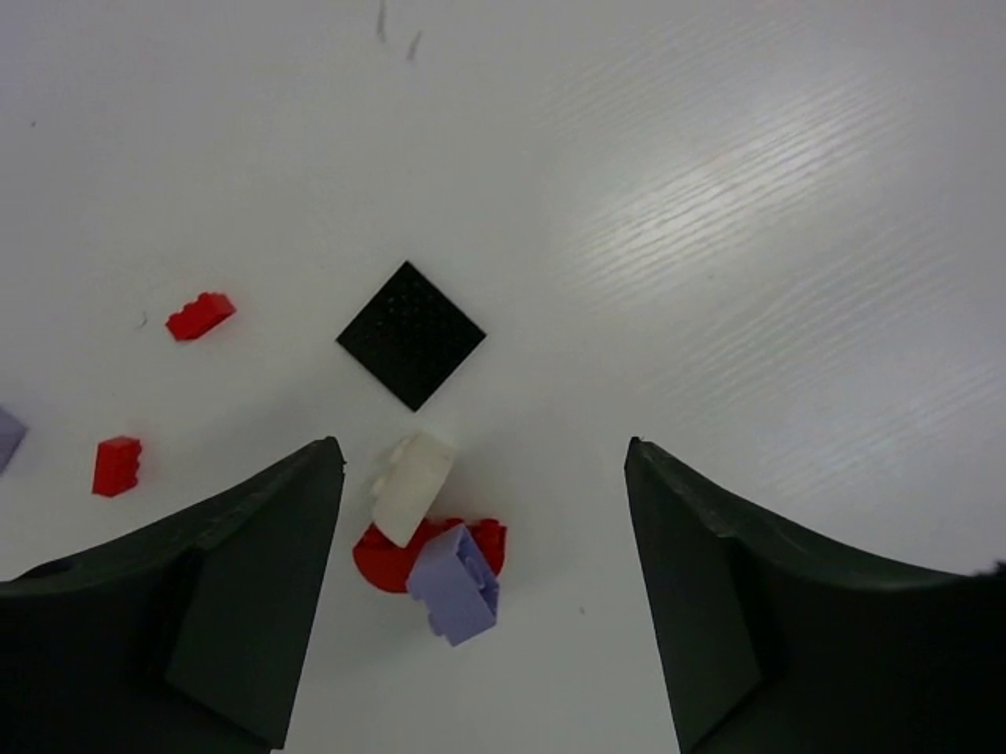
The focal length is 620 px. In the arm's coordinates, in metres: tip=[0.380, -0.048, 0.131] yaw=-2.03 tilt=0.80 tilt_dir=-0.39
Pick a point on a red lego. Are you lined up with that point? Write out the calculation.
Red lego: pixel (200, 314)
Going straight down, the gripper lands at: (513, 399)
Gap right in the image ≈ -0.133 m
Gap up in the image ≈ 0.038 m
Image right, in the arm's axes = (cos(yaw), sin(yaw)) = (cos(-2.03), sin(-2.03)) = (-0.443, -0.896)
Image up, in the arm's axes = (-sin(yaw), cos(yaw)) = (0.896, -0.443)
Move = gap right × image right + gap up × image up = -0.133 × (-0.443, -0.896) + 0.038 × (0.896, -0.443) = (0.093, 0.102) m
Goal = tip + move = (0.380, -0.048) + (0.093, 0.102) = (0.473, 0.054) m
Distance to move = √(0.093² + 0.102²) = 0.138 m
Lined up (within 0.02 m)? 0.138 ≥ 0.02, so no
